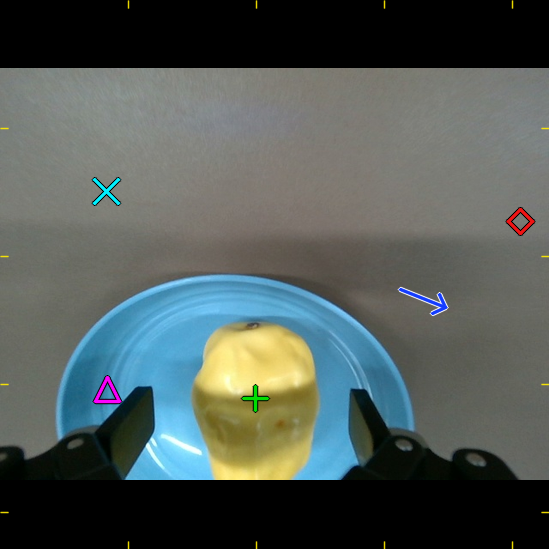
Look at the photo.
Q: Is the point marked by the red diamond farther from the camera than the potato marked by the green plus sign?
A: Yes
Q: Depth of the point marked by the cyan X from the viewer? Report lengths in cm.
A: 17.5
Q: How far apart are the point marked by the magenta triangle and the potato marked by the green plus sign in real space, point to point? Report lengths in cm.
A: 10.6
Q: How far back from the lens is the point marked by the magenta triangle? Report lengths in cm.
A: 19.6
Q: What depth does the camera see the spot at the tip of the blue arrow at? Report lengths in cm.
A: 18.7
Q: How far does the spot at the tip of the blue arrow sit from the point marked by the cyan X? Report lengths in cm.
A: 19.6
